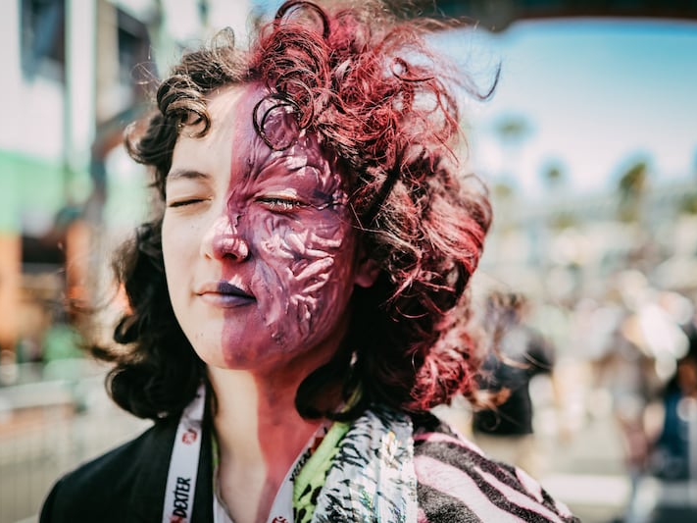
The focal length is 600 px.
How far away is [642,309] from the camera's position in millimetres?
5588

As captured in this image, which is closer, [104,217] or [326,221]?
[326,221]

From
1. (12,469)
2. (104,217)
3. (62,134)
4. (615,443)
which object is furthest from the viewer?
(62,134)

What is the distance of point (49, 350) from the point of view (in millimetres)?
10674

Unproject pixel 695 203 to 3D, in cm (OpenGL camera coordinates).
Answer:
(3347, 558, -5799)

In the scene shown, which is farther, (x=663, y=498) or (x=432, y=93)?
(x=663, y=498)

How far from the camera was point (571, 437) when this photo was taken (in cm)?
753

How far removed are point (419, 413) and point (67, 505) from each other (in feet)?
2.72

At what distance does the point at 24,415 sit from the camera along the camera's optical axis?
7260 mm

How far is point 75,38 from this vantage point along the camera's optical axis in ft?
24.8

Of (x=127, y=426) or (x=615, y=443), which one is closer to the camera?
(x=127, y=426)

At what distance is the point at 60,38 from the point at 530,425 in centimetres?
1065

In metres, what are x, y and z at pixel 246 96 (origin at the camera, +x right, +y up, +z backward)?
(-0.21, 0.34, -1.24)

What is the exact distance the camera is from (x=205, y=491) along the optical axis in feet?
4.15

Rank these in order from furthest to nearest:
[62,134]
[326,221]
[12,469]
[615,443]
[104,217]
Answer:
1. [62,134]
2. [615,443]
3. [12,469]
4. [104,217]
5. [326,221]

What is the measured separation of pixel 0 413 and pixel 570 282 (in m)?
39.9

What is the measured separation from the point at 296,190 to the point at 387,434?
54 centimetres

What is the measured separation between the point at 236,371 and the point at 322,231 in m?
0.35

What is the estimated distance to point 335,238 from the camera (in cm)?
123

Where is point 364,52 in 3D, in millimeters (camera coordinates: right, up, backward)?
(34, 453, -1311)

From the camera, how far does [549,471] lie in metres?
6.36

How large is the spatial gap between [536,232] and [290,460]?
6649 cm

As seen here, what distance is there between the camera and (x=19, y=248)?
10.4 m
